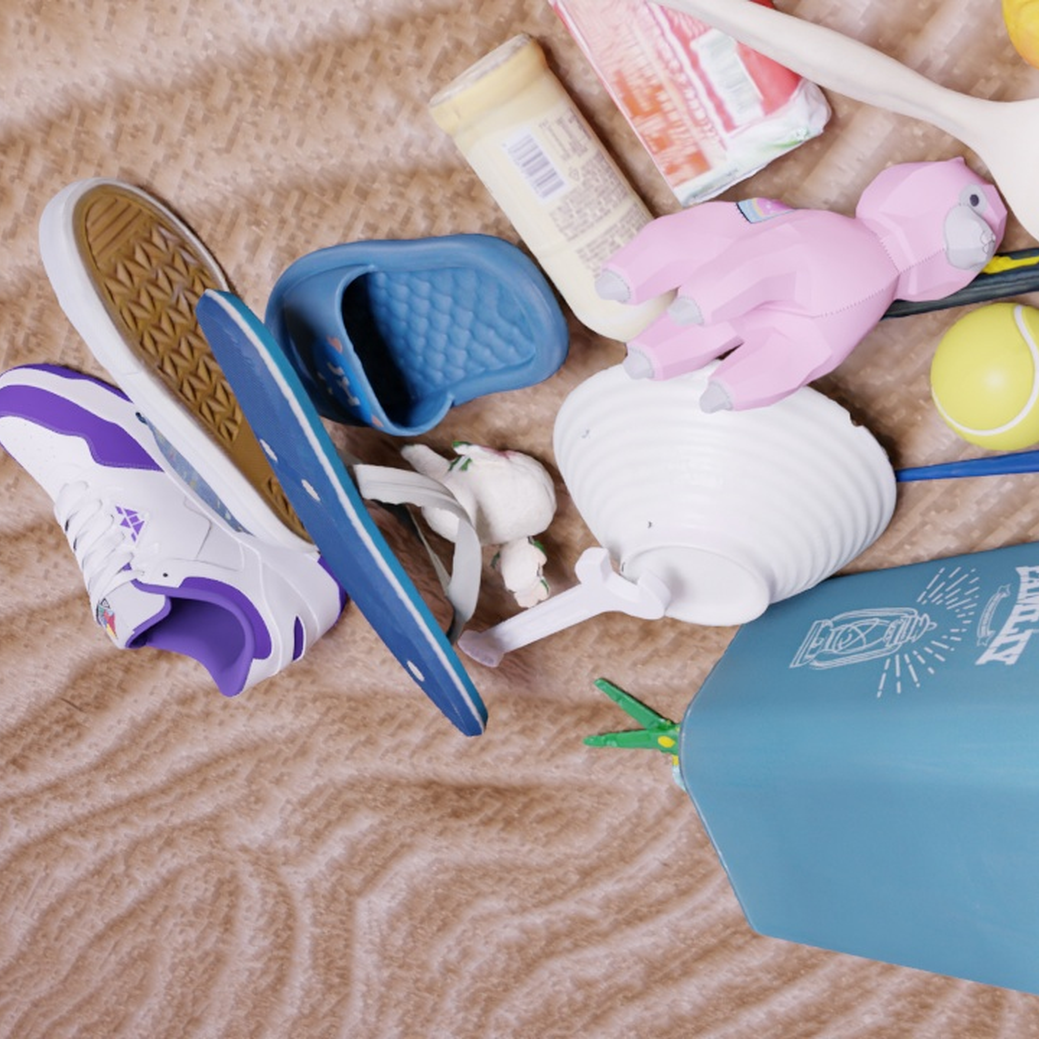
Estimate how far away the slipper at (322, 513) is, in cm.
70.5
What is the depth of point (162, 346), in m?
0.690
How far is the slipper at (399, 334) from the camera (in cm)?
66.1
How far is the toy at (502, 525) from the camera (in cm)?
73.7
